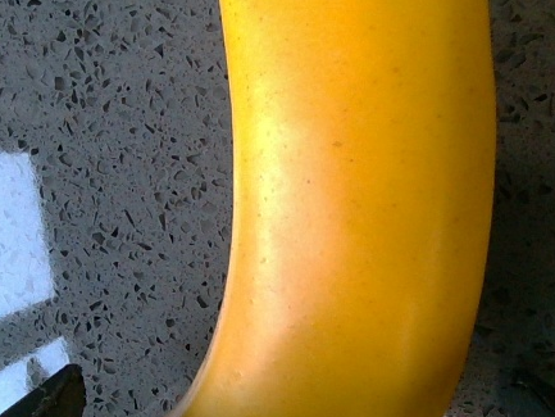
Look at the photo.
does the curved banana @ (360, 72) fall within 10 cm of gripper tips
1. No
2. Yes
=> 2.
